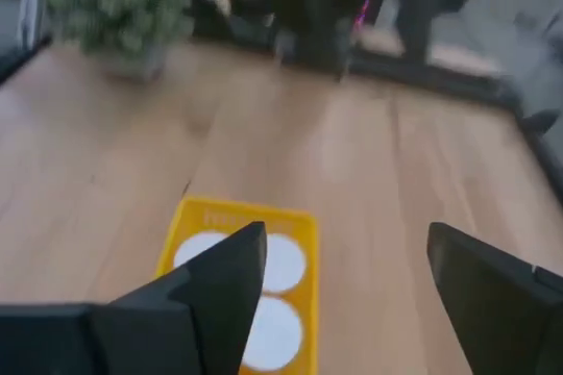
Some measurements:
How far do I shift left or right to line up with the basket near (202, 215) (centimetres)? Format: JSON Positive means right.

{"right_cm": -10.0}

